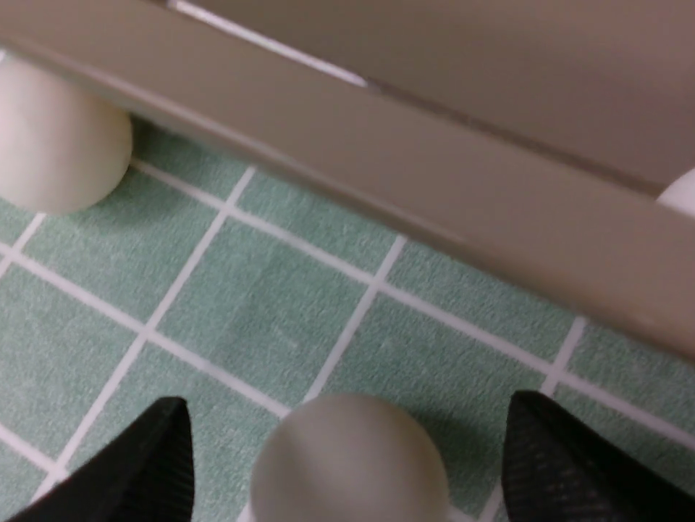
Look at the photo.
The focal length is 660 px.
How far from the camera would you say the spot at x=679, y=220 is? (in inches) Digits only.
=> 3.0
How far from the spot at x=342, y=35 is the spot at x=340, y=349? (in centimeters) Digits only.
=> 9.4
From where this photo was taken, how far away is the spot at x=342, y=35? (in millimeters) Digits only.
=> 195
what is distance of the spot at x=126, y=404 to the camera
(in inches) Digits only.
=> 6.5
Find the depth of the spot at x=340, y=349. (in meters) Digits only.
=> 0.165
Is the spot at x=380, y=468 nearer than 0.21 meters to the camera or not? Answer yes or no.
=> Yes
